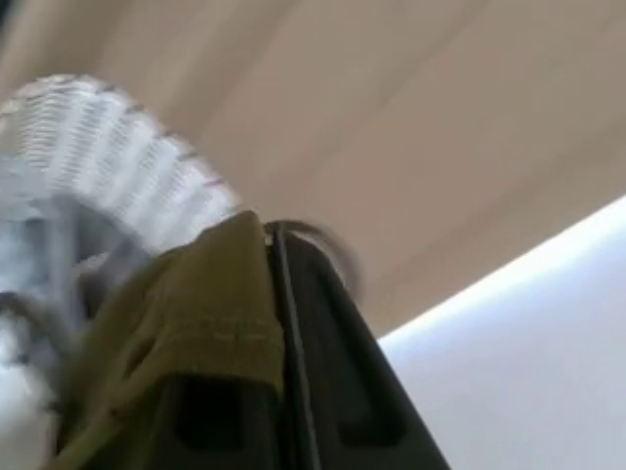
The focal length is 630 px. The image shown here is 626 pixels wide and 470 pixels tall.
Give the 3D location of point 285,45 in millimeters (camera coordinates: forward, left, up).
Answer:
(777, 35, 225)

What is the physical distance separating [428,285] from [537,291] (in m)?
0.199

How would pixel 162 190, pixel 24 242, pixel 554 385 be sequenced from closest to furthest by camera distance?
pixel 24 242 → pixel 162 190 → pixel 554 385

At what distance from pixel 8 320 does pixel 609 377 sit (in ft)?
2.370

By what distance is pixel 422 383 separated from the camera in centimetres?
103.3

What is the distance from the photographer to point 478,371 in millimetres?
964

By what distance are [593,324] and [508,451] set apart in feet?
0.659

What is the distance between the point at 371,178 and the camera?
996mm

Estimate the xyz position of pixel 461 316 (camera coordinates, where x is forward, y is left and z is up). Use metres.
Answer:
(1.016, -0.224, -0.128)

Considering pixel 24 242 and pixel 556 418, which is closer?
pixel 24 242

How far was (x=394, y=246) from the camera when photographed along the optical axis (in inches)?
43.91

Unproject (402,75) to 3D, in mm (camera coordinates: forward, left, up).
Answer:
(838, -109, 200)

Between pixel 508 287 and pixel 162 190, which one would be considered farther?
pixel 508 287

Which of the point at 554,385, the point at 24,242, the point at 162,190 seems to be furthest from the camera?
the point at 554,385

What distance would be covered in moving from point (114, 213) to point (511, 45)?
517 mm

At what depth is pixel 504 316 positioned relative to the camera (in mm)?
964

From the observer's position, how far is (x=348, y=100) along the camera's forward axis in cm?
86.0

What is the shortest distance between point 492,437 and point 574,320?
193mm

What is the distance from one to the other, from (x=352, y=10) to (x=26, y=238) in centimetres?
50.6

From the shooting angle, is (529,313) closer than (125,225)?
No

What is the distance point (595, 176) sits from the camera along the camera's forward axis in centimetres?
96.3

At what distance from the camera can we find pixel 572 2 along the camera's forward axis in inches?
30.77

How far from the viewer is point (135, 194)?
0.681m
